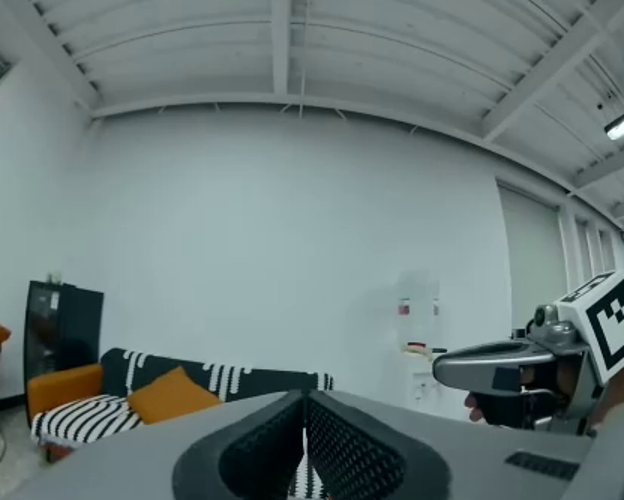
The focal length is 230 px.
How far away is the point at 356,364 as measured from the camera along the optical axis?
1.33 metres

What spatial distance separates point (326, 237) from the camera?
1547 millimetres

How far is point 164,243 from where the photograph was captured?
1417 mm

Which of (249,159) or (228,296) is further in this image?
(249,159)

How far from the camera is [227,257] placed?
1.44 meters

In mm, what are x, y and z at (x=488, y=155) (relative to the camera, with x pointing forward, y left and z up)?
(2015, -1844, 1041)

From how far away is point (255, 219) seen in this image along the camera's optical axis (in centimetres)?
153.0

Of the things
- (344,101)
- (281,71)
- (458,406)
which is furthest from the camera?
(344,101)

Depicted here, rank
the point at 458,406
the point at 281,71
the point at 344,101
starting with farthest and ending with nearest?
the point at 344,101
the point at 281,71
the point at 458,406

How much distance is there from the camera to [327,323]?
1391 millimetres

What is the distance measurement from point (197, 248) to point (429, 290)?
1.49m

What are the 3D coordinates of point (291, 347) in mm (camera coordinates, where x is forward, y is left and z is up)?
(1324, 125, -606)

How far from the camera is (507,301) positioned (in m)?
1.59

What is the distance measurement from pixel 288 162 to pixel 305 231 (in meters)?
0.57

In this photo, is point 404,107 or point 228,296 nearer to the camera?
point 228,296

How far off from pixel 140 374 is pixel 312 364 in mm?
1115

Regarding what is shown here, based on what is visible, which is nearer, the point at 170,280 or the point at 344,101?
the point at 170,280

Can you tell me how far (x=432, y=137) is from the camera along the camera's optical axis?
1.95m

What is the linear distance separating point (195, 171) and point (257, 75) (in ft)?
3.14

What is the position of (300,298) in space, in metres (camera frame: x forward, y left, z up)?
(1.418, 0.071, -0.305)

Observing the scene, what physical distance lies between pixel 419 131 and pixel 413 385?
6.902ft

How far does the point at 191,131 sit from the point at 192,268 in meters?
1.19

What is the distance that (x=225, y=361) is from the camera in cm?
125.4
